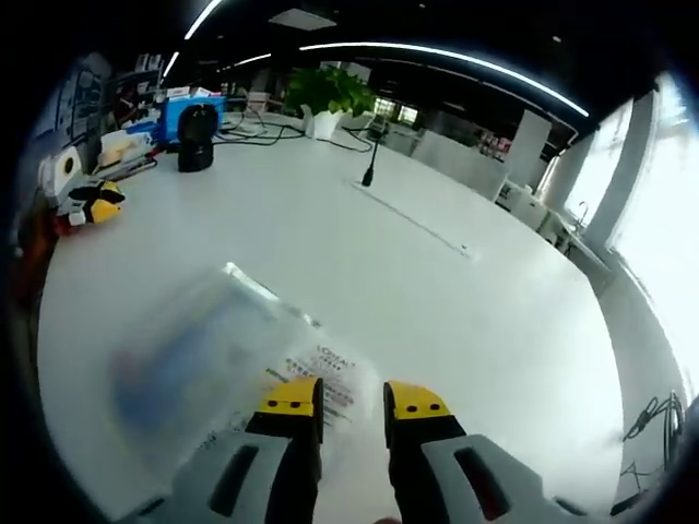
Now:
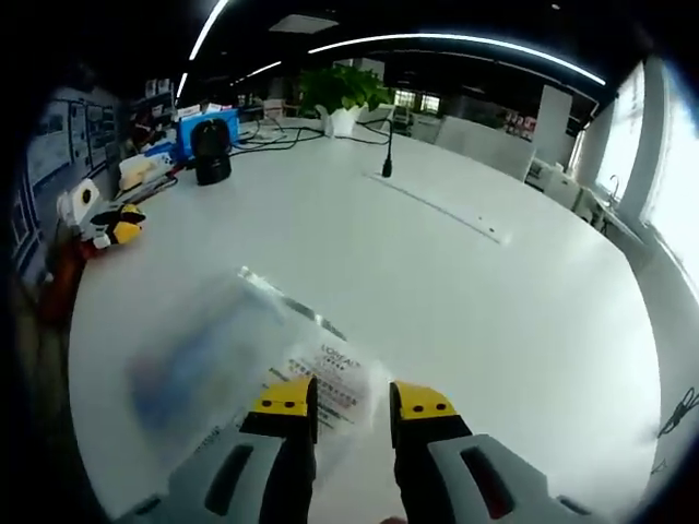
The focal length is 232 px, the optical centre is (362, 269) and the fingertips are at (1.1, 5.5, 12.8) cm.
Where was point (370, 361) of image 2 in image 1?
[363, 362]
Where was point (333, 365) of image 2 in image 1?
[330, 365]
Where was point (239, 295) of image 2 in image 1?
[228, 291]
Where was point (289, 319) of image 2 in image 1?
[281, 319]
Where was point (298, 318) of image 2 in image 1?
[290, 318]
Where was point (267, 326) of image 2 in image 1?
[259, 325]
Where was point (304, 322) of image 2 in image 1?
[296, 323]
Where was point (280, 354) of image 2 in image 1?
[276, 353]
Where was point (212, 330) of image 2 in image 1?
[202, 326]
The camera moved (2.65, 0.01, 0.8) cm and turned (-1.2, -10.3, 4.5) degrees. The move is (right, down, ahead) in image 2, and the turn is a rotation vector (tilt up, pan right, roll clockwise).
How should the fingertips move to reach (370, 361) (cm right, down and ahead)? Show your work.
In image 1: (363, 362)
Lens distortion: small
Corrected for the turn = (363, 362) rotated by (1.2, 10.3, -4.5) degrees = (412, 356)
Disparity in x = 412 - 370 = 42 px
Pixels from centre = 412 - 362 = 50 px
Depth = (focal length * move right - pixels from centre * move ahead) / disparity = (232 * 2.65 - 50 * 0.8) / 42 = (614.8 - 40) / 42 = 574.8 / 42 = 13.7 cm
Right of the camera ≈ 0.5 cm
Down from the camera ≈ 5.8 cm
Offset = (right, down, depth) - fingertips = (0.5, 5.8, 13.7) - (1.1, 5.5, 12.8) = (-0.6, 0.3, 0.9) cm
Between the fingers? maybe
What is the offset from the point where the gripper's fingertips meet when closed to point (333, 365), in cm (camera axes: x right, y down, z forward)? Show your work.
In image 1: (330, 365)
Lens distortion: small
Corrected for the turn = (330, 365) rotated by (1.2, 10.3, -4.5) degrees = (379, 359)
Disparity in x = 379 - 333 = 46 px
Pixels from centre = 379 - 362 = 17 px
Depth = (focal length * move right - pixels from centre * move ahead) / disparity = (232 * 2.65 - 17 * 0.8) / 46 = (614.8 - 13.6) / 46 = 601.2 / 46 = 13.1 cm
Right of the camera ≈ -1.7 cm
Down from the camera ≈ 5.8 cm
Offset = (right, down, depth) - fingertips = (-1.7, 5.8, 13.1) - (1.1, 5.5, 12.8) = (-2.8, 0.3, 0.3) cm
Between the fingers? maybe
